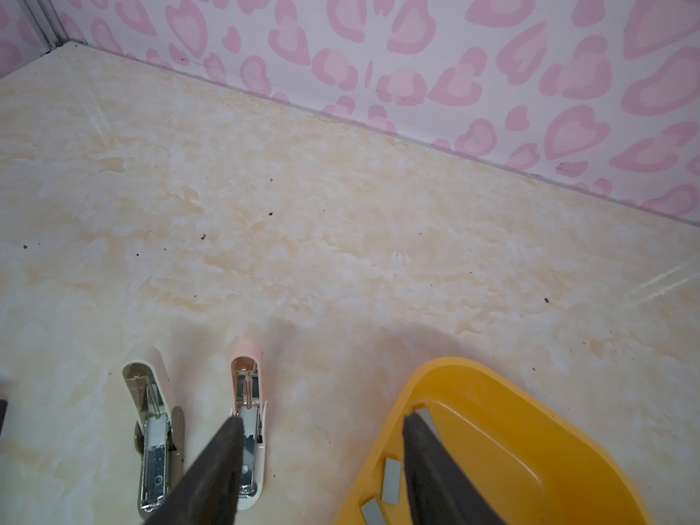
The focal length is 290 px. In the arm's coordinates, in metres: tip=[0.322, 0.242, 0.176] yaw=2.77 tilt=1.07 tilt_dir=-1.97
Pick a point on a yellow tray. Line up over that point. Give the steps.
Yellow tray: pixel (471, 368)
Spot straight below the gripper: (304, 460)
Gap right in the image ~ 0.119 m
Gap up in the image ~ 0.051 m
Image right, in the arm's axes = (cos(yaw), sin(yaw)) = (cos(2.77), sin(2.77)) = (-0.932, 0.363)
Image up, in the arm's axes = (-sin(yaw), cos(yaw)) = (-0.363, -0.932)
Move = gap right * image right + gap up * image up = 0.119 * (-0.932, 0.363) + 0.051 * (-0.363, -0.932) = (-0.129, -0.004) m
Goal = tip + move = (0.322, 0.242) + (-0.129, -0.004) = (0.193, 0.238) m
Distance to move = sqrt((-0.129)**2 + (-0.004)**2) = 0.129 m
Lined up before moving (within 0.02 m)? 0.129 >= 0.02, so no
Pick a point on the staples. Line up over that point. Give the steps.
Staples: pixel (390, 480)
Spot straight below the gripper: (304, 460)
Gap right in the image ~ 0.066 m
Gap up in the image ~ -0.013 m
Image right, in the arm's axes = (cos(yaw), sin(yaw)) = (cos(2.77), sin(2.77)) = (-0.932, 0.363)
Image up, in the arm's axes = (-sin(yaw), cos(yaw)) = (-0.363, -0.932)
Move = gap right * image right + gap up * image up = 0.066 * (-0.932, 0.363) + (-0.013) * (-0.363, -0.932) = (-0.057, 0.036) m
Goal = tip + move = (0.322, 0.242) + (-0.057, 0.036) = (0.265, 0.278) m
Distance to move = sqrt((-0.057)**2 + 0.036**2) = 0.067 m
Lined up before moving (within 0.02 m)? 0.067 >= 0.02, so no
